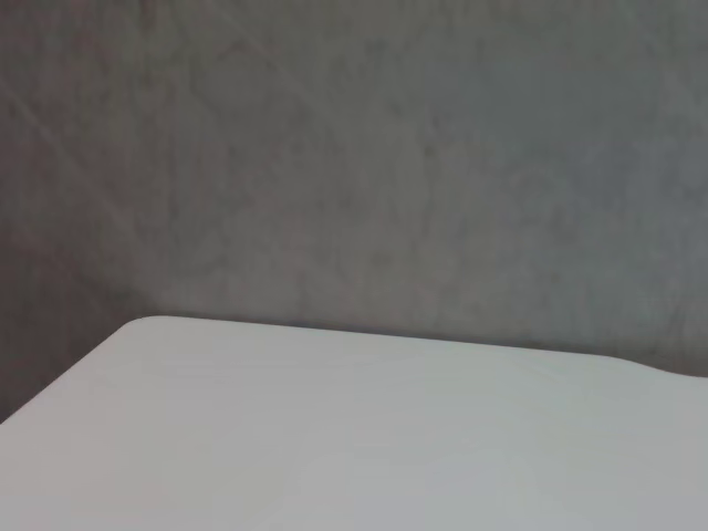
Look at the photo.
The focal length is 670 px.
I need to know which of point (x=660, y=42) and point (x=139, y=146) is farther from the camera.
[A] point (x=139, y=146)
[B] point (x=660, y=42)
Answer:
A
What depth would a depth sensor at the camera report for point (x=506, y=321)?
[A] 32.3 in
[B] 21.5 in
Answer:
B
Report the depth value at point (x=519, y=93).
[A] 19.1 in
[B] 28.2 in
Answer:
A
